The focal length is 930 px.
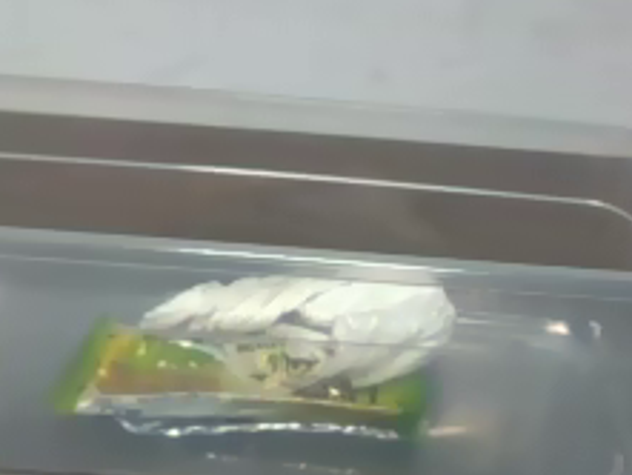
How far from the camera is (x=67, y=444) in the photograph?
0.322m

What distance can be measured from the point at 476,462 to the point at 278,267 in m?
0.104

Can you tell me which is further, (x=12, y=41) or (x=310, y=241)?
(x=12, y=41)

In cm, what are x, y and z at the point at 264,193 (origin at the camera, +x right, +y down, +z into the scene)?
(-2.1, -1.8, 39.0)

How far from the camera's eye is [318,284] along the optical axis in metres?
0.279

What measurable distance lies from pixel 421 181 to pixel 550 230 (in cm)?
6.1

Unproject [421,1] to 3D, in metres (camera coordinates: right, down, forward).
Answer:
(0.064, -0.141, 0.561)

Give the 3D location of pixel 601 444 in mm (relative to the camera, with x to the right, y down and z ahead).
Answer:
(98, 71, 311)

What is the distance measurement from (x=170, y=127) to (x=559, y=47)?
0.293m

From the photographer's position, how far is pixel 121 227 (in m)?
0.402

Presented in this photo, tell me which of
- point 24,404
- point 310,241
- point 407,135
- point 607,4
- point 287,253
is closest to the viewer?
point 287,253

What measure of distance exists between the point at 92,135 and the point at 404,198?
0.129m

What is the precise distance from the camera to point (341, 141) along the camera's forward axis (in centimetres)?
37.5

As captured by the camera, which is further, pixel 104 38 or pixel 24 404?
pixel 104 38

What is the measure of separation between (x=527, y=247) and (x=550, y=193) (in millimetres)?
31

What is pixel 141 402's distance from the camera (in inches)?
12.28

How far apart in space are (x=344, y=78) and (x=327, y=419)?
31.5cm

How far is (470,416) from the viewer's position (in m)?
0.307

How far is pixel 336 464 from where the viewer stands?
32.5cm

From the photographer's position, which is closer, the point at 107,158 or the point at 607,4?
the point at 107,158

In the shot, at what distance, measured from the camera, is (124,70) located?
0.585 metres

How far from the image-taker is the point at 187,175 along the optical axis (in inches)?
15.27

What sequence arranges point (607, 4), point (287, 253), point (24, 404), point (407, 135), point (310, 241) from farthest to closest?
point (607, 4) → point (310, 241) → point (407, 135) → point (24, 404) → point (287, 253)
